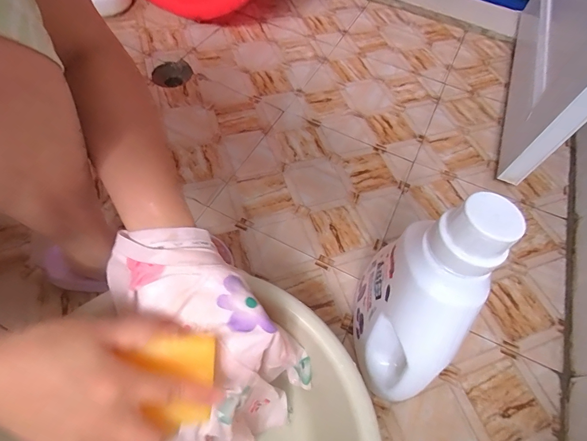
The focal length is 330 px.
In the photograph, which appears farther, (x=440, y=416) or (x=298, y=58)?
(x=298, y=58)

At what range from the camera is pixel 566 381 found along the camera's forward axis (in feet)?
1.502

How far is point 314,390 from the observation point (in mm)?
413

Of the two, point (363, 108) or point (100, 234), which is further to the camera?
point (363, 108)

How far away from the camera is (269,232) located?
56.1 cm

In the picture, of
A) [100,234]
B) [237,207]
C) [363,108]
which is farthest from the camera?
[363,108]

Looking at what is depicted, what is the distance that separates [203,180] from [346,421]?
444 mm

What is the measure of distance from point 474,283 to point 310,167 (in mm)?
424

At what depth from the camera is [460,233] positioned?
0.254 m

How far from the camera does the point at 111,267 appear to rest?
31.2cm

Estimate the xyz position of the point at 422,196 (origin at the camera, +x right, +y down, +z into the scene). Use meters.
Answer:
(0.248, -0.045, 0.629)

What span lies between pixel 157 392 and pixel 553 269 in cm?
62.4

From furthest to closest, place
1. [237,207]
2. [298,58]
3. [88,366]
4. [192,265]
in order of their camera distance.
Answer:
1. [298,58]
2. [237,207]
3. [192,265]
4. [88,366]

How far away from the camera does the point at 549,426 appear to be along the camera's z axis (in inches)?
16.90

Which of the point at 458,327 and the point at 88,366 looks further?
the point at 458,327

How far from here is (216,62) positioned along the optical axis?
79.7cm

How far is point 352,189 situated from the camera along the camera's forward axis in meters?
0.627

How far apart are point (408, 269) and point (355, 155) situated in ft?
1.349

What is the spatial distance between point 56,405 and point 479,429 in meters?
0.474

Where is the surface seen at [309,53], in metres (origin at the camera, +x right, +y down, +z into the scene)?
(0.041, -0.434, 0.853)

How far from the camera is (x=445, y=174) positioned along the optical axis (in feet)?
2.172

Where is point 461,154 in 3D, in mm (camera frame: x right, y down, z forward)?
(353, -139, 689)

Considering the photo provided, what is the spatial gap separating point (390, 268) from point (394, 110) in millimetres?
515
